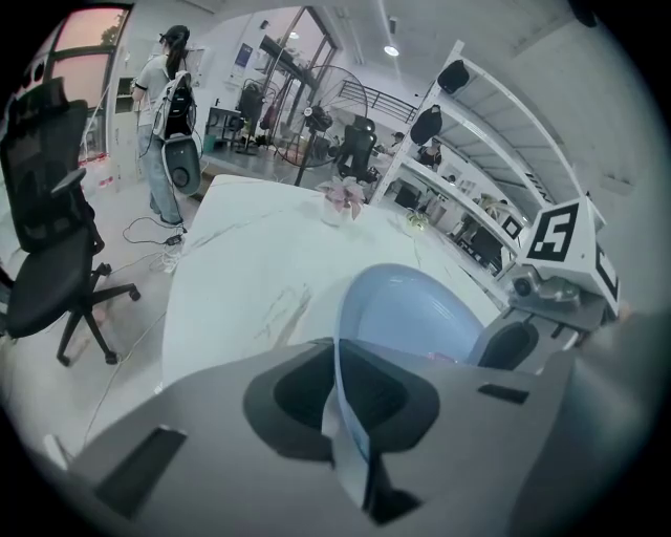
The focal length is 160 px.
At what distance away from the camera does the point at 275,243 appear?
19.2 cm

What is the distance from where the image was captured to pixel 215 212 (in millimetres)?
187

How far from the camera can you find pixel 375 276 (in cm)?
18.9

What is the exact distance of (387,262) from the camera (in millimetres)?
274

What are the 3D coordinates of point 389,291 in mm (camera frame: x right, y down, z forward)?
(71, 34, 197)

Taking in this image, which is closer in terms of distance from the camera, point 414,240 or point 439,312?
point 439,312

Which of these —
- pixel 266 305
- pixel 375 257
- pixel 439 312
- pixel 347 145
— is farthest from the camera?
pixel 347 145

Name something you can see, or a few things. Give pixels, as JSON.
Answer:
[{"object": "person", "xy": [153, 82]}]

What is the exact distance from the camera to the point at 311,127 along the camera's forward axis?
0.91m

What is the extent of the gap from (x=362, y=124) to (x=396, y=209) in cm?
122.8

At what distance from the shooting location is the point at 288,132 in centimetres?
294.2

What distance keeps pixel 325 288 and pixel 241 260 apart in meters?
0.09

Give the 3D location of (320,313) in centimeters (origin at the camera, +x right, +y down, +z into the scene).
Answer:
(-1.4, 4.6, 14.6)

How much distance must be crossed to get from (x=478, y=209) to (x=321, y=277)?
1.23m

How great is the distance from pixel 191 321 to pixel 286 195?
29.4cm

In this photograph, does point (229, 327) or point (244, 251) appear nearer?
point (229, 327)

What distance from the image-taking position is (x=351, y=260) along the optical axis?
0.23 m

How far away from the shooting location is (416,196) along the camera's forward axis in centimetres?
193.5
